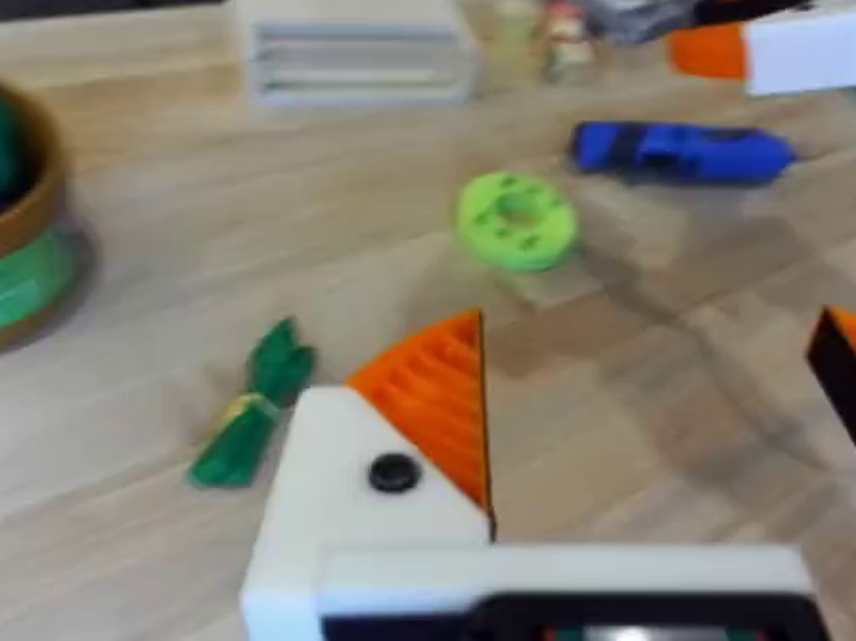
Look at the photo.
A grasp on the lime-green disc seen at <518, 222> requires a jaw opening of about 3.6 in.
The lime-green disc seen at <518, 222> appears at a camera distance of 20.8 in.
